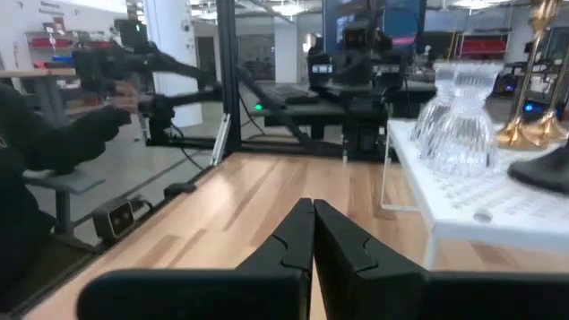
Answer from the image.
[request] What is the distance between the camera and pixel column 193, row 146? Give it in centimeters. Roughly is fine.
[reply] Its depth is about 85 centimeters.
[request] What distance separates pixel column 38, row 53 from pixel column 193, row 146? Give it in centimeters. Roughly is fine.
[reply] My estimate is 332 centimeters.
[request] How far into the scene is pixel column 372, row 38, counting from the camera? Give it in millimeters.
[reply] Close to 558 millimeters.
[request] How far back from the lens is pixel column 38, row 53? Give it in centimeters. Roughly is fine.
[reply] Estimated at 301 centimeters.
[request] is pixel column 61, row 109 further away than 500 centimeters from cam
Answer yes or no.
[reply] no
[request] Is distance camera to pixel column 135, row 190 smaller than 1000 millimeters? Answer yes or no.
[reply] no
